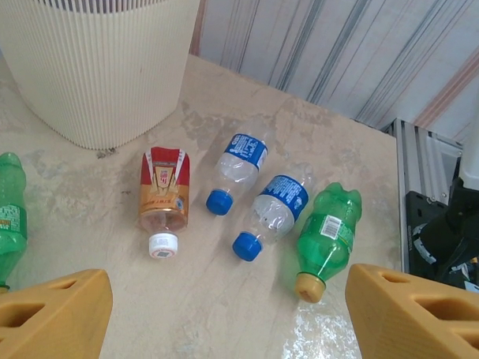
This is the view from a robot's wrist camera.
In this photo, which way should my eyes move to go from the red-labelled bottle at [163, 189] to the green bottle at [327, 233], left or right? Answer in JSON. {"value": "right"}
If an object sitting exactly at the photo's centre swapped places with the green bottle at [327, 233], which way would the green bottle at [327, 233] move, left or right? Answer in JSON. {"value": "left"}
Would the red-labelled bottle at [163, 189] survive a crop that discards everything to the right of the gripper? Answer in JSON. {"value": "yes"}
